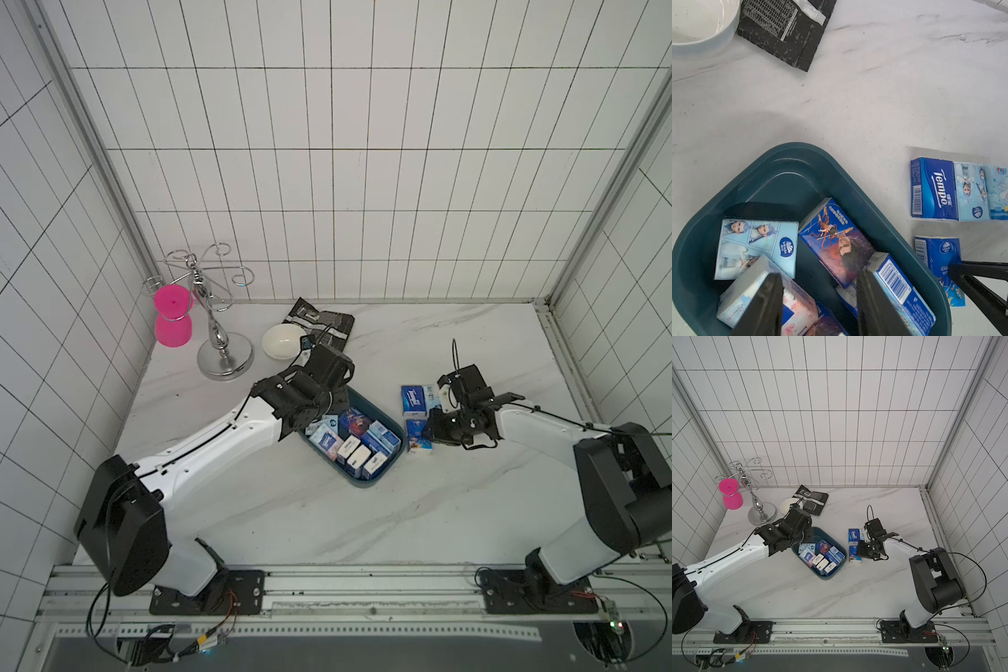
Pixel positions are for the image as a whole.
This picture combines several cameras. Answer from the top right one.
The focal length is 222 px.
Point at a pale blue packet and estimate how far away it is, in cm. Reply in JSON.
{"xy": [756, 247], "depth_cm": 20.8}
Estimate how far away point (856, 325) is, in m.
0.246
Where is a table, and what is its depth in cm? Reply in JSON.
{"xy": [862, 110], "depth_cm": 30.3}
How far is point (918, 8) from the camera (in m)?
0.368
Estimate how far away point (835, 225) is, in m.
0.231
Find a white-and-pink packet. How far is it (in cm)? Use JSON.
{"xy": [794, 301], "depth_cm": 19.3}
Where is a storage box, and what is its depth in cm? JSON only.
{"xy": [787, 175], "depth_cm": 25.6}
